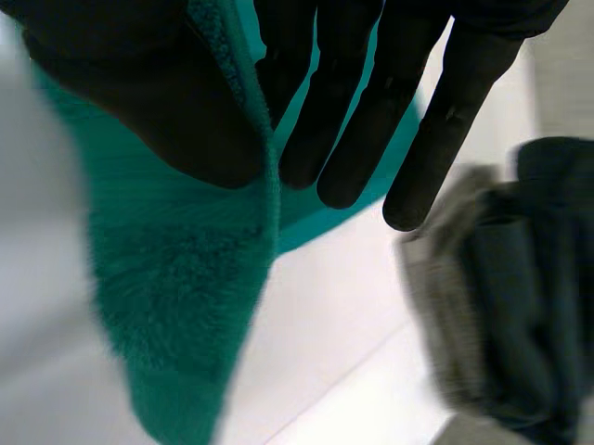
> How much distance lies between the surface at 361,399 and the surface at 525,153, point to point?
24.2 cm.
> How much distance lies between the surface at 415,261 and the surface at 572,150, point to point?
13.9 cm.
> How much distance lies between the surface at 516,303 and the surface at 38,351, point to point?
28.1 cm.
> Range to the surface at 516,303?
25.2 cm.
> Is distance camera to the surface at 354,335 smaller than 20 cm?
Nope.
